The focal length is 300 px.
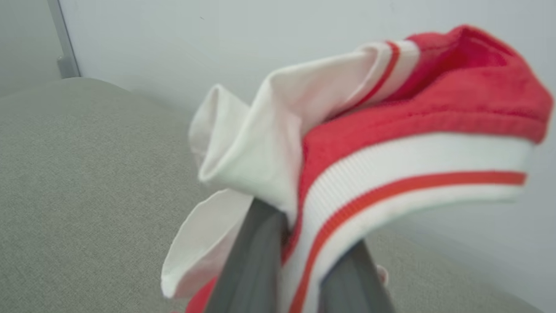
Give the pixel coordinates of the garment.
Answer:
(427, 104)

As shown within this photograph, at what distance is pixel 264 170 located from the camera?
3.09 inches

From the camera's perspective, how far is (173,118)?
25.49 inches

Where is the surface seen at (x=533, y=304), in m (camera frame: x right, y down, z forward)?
(0.528, 0.309, 0.590)

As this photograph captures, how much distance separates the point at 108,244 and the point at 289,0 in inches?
19.27

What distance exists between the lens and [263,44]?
62.5 centimetres

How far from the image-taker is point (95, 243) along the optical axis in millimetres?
398

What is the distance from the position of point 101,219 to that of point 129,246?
0.065 m

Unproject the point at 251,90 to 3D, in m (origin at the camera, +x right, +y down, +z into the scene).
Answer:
(-0.061, -0.153, 0.697)

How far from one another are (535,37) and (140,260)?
60.0cm

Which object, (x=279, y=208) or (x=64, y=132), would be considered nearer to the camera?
(x=279, y=208)

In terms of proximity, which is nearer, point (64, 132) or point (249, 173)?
point (249, 173)

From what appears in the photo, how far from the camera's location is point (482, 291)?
41.9 centimetres

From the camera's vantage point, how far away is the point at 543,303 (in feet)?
1.885

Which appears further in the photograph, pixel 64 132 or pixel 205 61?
pixel 205 61

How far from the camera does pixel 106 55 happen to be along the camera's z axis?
0.967 m

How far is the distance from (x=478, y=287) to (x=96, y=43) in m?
1.162

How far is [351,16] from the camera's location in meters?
0.498
